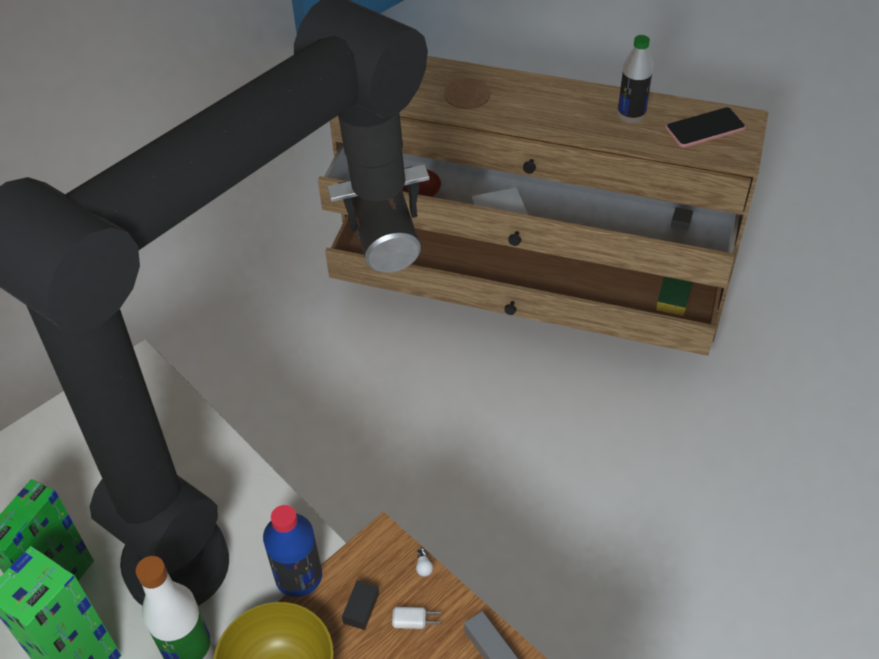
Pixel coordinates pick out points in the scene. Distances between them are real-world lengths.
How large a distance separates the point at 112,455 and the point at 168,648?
0.25 meters

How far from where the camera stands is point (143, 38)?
3.38m

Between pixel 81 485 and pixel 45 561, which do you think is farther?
pixel 81 485

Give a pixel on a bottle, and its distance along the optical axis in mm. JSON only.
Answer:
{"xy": [292, 552], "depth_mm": 1327}

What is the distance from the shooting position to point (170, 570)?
1317 millimetres

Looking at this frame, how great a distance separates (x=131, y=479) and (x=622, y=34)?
2.54 meters

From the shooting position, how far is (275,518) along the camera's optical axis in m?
1.31

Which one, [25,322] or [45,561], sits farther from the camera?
[25,322]

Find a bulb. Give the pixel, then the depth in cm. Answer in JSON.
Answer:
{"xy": [423, 563], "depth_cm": 141.1}

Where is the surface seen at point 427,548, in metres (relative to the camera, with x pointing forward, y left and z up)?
(2.251, 0.025, -0.445)

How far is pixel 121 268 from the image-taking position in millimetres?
997

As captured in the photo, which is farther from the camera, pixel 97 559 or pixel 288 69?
pixel 97 559

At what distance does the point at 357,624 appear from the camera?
137.2 cm

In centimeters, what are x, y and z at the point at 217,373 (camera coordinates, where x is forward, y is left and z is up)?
(255.0, 51.2, -10.0)

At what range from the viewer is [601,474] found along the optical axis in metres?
2.35

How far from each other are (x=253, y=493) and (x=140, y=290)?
134.2cm

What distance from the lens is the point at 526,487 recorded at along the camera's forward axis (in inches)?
92.00

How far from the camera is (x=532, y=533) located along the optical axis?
7.436 ft

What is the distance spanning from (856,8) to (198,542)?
113.15 inches
